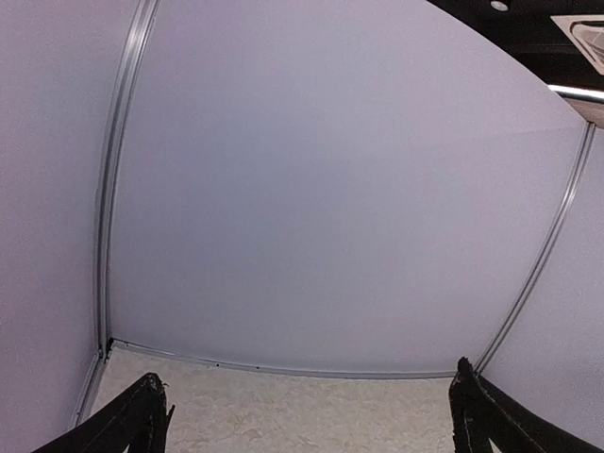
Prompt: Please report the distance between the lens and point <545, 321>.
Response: The camera is 82.5 cm from point <545, 321>.

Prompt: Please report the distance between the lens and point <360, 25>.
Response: The camera is 51.9 cm from point <360, 25>.

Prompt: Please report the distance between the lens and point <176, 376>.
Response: The camera is 66.7 cm from point <176, 376>.

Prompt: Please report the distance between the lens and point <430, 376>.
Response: The camera is 94.4 cm from point <430, 376>.

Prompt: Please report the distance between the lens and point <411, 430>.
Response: The camera is 69.4 cm from point <411, 430>.

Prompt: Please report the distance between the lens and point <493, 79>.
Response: The camera is 61.1 cm from point <493, 79>.

